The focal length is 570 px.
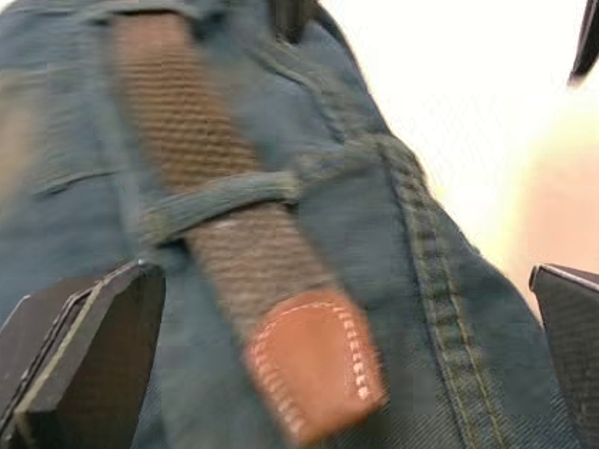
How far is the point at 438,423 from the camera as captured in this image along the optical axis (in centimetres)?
15.0

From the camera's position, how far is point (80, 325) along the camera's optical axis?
0.069 m

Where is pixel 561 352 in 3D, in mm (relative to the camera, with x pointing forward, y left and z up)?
(91, -44, -21)

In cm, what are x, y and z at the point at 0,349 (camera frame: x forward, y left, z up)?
(6.5, 3.4, -1.4)

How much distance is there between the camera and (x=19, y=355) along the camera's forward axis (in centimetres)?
6.4

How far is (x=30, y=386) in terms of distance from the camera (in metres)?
0.060

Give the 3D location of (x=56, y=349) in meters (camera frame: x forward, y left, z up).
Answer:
(0.065, 0.028, -0.014)

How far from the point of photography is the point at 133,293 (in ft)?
0.271

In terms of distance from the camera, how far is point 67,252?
178 millimetres

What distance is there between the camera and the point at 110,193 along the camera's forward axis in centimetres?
19.9

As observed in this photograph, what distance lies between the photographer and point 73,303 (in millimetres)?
73

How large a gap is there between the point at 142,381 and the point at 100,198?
123 millimetres

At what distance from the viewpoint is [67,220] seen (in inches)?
7.34

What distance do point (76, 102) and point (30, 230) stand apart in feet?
0.221
